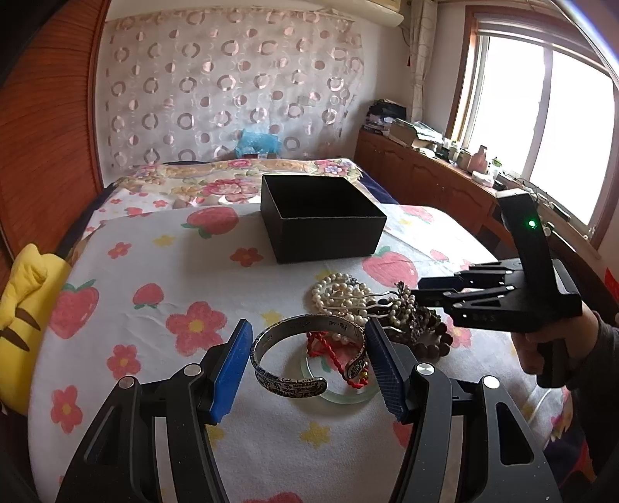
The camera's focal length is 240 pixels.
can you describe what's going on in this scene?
it's a bedroom with a table in front, covered in a white cloth printed with flowers, strawberries and stars, and there's jewelry and an open container on it. a gripper in the foreground is holding a patterned bangle, while someone's hand on the right holds another gripper device. there's a bright window on the right and a curtain with a circle pattern at the back.

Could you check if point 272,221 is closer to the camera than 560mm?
Yep

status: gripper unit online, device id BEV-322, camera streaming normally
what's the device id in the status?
it's BEV-322

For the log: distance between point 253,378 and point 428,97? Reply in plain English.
Point 253,378 and point 428,97 sit about 2437mm from each other.

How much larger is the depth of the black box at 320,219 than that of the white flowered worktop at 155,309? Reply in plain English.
The camera's distance to the black box at 320,219 is greater than its distance to the white flowered worktop at 155,309 by 51mm.

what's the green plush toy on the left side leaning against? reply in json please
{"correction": "the plush toy on the left is yellow, not green", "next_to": "the table with the printed cloth"}

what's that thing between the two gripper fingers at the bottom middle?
it's a dark metal bangle with an engraved pattern.

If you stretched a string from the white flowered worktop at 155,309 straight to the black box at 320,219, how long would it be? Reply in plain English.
In the real scene, the white flowered worktop at 155,309 and the black box at 320,219 are separated by 185mm, point to point.

